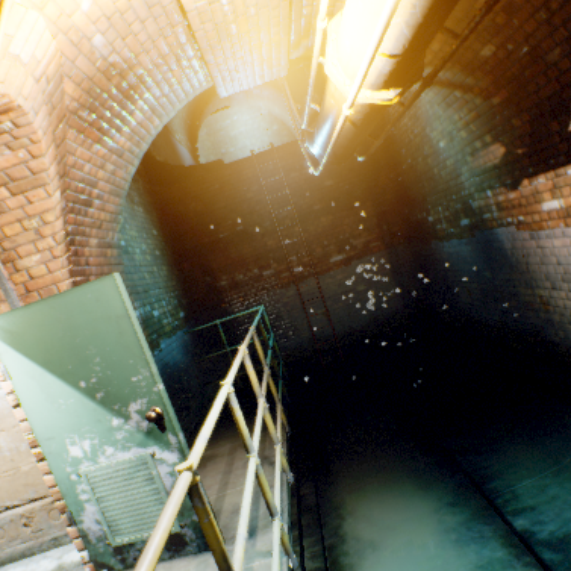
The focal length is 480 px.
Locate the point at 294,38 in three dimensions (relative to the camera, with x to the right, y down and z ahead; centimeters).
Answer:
(10, -239, 508)

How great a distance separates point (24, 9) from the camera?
9.10 ft

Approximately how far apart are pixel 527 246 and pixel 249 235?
19.7 feet

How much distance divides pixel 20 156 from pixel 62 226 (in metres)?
0.63

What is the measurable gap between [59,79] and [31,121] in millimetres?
373

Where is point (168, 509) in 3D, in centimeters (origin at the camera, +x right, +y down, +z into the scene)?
(-36, 70, 144)

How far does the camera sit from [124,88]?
4.33 meters

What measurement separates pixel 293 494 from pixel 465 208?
4.42m

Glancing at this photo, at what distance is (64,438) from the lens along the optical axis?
3494 millimetres

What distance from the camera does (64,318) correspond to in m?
3.38

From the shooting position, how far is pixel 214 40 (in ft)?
14.2

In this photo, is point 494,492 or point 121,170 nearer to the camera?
point 494,492

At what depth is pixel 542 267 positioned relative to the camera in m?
5.13

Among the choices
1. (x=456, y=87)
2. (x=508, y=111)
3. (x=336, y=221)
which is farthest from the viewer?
(x=336, y=221)

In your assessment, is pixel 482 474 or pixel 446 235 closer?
pixel 482 474

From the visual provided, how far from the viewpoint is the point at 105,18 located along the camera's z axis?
3468mm

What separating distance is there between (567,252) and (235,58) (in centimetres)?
362

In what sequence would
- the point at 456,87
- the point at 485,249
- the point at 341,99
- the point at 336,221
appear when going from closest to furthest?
the point at 341,99, the point at 456,87, the point at 485,249, the point at 336,221

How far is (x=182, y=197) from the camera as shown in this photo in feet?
33.2

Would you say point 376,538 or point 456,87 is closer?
point 376,538

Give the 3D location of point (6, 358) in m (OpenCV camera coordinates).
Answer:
(-2.00, 0.54, 3.50)

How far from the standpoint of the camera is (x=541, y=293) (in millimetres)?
5315

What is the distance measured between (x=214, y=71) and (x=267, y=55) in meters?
0.54
